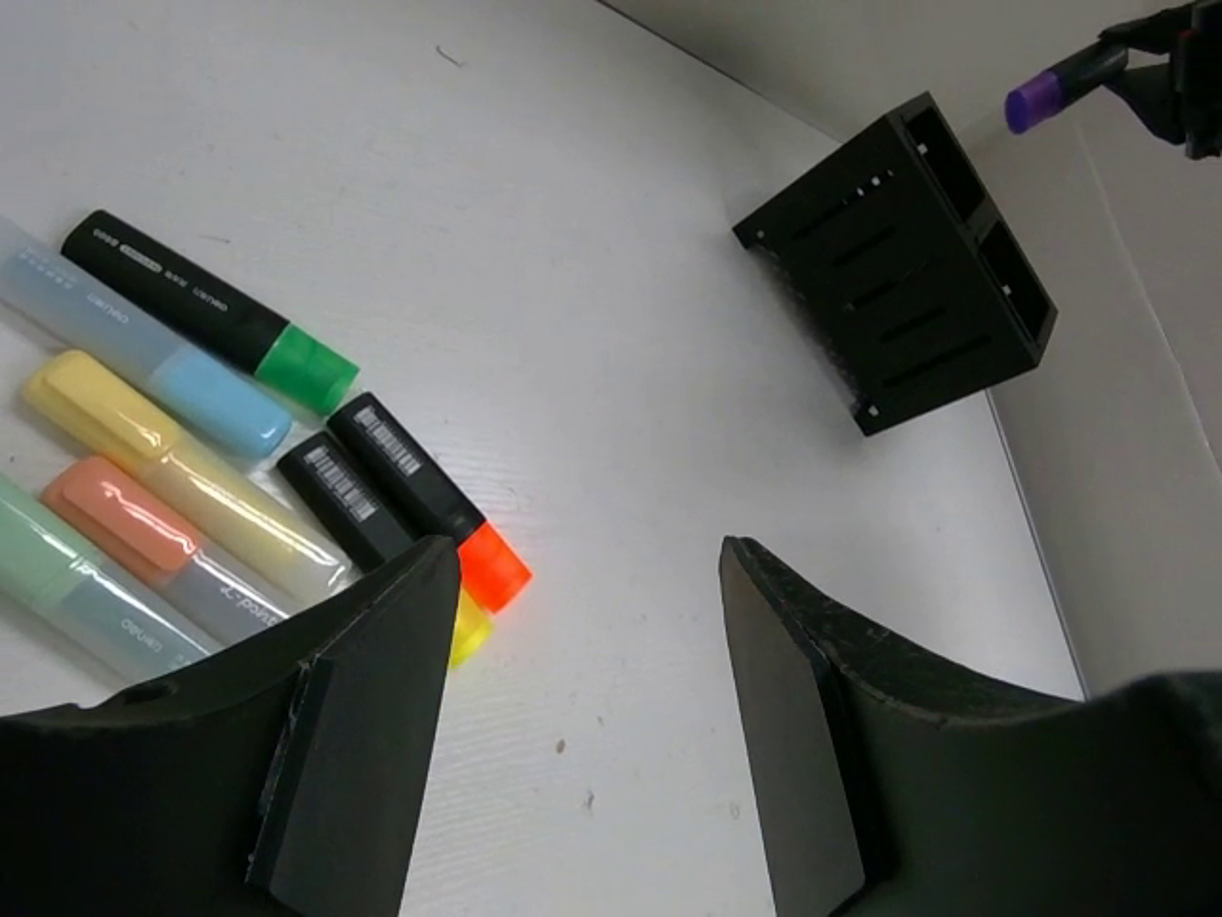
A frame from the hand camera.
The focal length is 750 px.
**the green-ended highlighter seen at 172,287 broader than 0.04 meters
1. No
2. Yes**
1.

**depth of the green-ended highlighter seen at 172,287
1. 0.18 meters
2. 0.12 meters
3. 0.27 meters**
3.

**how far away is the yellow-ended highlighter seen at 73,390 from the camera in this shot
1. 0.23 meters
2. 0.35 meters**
1.

